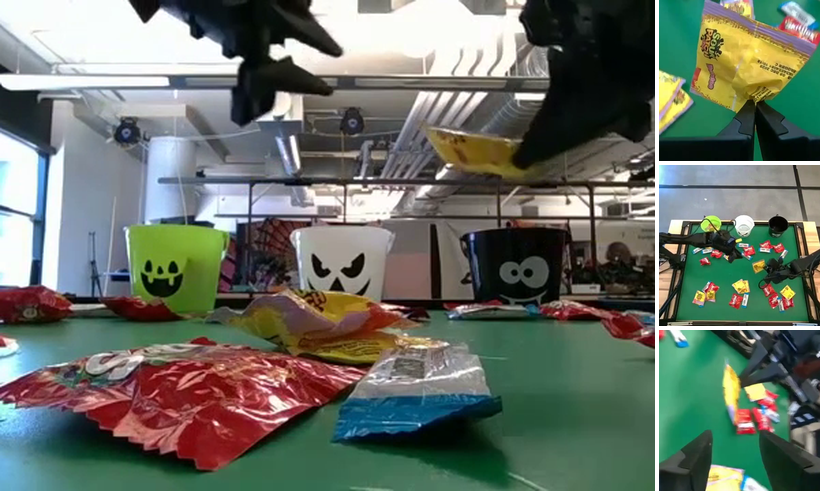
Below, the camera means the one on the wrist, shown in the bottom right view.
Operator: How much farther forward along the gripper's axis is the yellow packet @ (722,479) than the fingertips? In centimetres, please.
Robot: Looks like 15.9 centimetres.
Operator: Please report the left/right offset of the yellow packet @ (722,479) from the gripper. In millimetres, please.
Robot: Close to 12 millimetres left.
